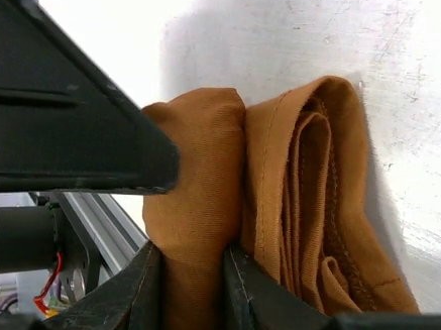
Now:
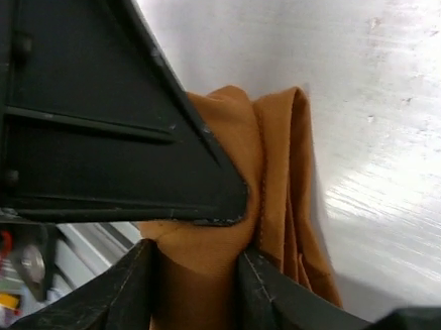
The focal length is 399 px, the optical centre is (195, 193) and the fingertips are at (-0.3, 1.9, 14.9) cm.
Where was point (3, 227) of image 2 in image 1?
[58, 248]
